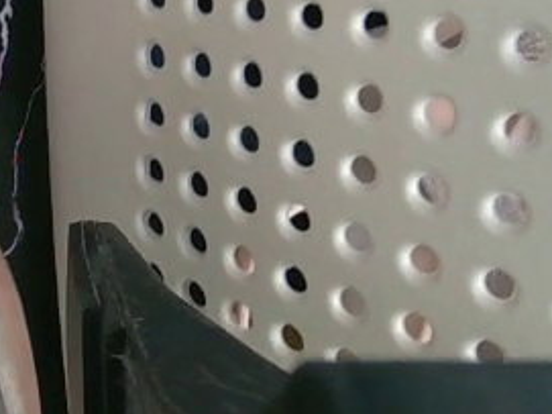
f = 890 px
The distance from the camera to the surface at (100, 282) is 4.3 inches.
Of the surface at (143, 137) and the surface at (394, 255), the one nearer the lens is the surface at (394, 255).
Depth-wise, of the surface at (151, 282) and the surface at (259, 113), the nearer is the surface at (151, 282).
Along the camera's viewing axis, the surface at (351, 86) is 5.1 inches out.
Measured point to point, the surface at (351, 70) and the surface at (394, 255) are 1.0 inches apart.
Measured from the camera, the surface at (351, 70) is 5.0 inches away.
